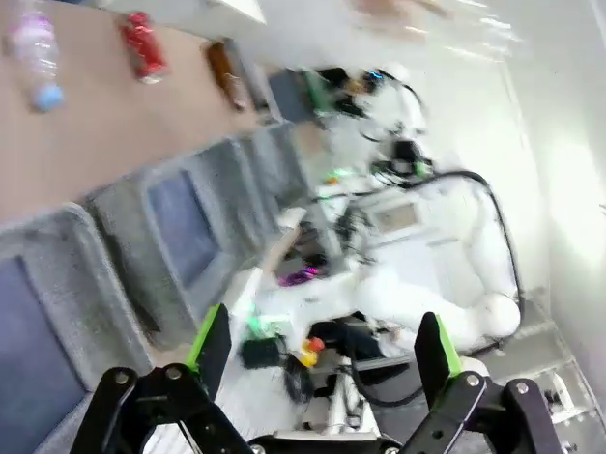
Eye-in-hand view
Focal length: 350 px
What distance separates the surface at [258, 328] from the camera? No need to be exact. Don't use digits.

ninety-two centimetres

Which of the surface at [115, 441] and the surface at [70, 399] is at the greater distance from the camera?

the surface at [70, 399]

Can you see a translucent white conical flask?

no

